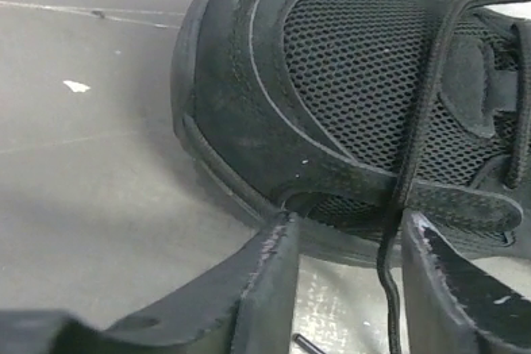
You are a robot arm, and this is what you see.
<question>Quick one: fingertip distance to the shoe seen at <347, 95>?
1) 6.9 centimeters 2) 3.8 centimeters 3) 12.5 centimeters</question>
<answer>2</answer>
